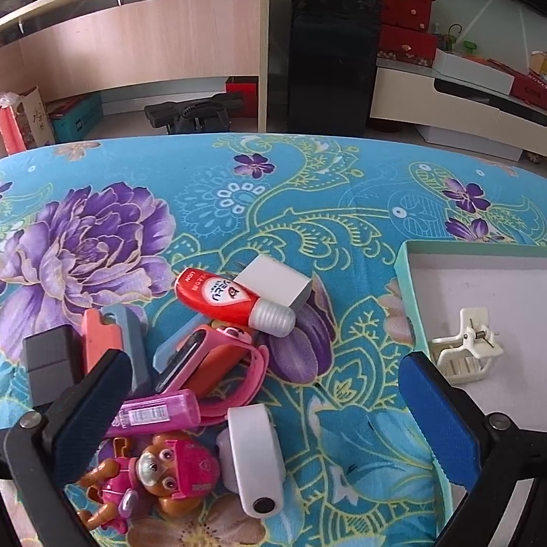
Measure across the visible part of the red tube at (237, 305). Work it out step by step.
Real span ≈ 7.6 cm
Opposite edges: (176, 280), (293, 328)
Span in the image = √((293 - 176)² + (328 - 280)²) = 126 px
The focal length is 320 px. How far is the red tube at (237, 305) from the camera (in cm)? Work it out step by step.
Depth = focal length · real span / span in the image = 320 · 7.6 / 126 = 19.3 cm
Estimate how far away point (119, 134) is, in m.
1.306
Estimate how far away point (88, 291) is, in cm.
22.8
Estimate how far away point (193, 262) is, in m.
0.248
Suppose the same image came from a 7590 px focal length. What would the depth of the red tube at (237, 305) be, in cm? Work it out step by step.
Depth = focal length · real span / span in the image = 7590 · 7.6 / 126 = 457.8 cm
